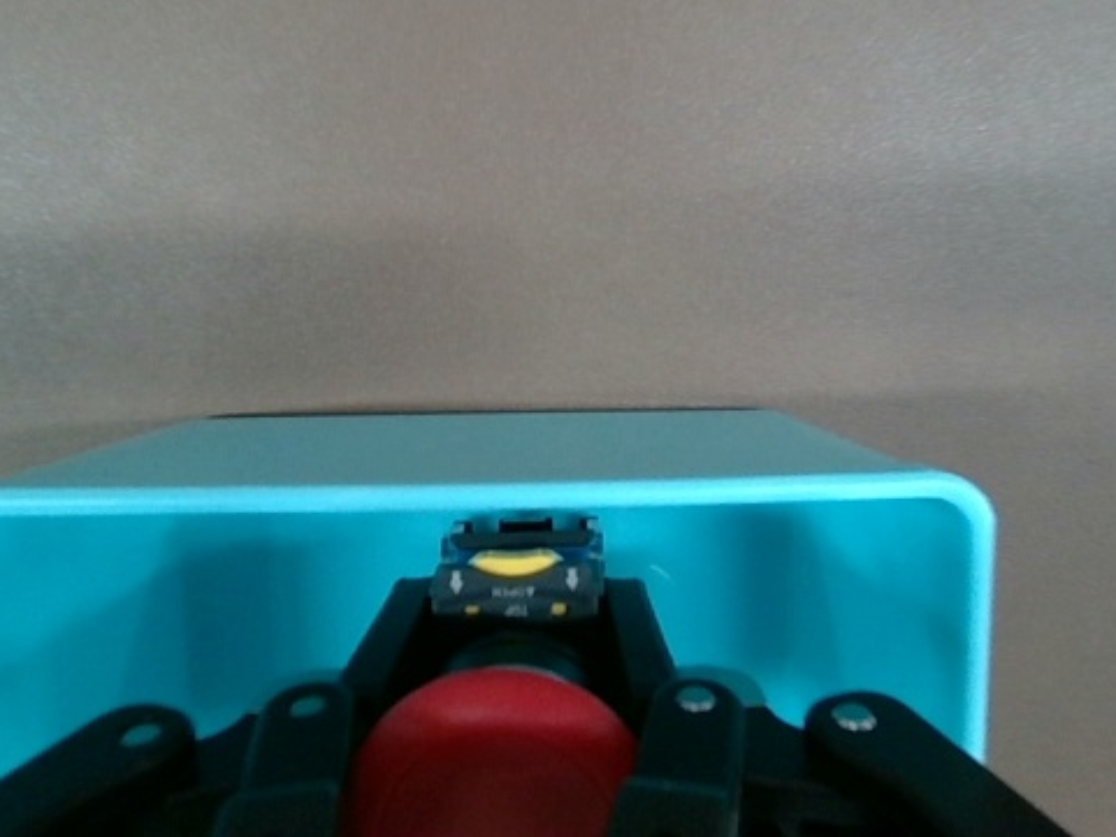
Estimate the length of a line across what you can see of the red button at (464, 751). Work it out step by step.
Actual size ≈ 3.0 cm
Edge pixels: (360, 751), (634, 751)
Size in pixels = 634 - 360 = 274 px
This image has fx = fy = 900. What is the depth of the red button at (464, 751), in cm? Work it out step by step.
Depth = focal length · actual size / size in pixels = 900 · 3.0 / 274 = 9.9 cm
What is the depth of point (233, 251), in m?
0.18
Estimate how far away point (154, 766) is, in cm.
9.6
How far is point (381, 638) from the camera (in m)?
0.13
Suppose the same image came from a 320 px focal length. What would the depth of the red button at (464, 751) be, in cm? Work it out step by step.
Depth = focal length · actual size / size in pixels = 320 · 3.0 / 274 = 3.5 cm
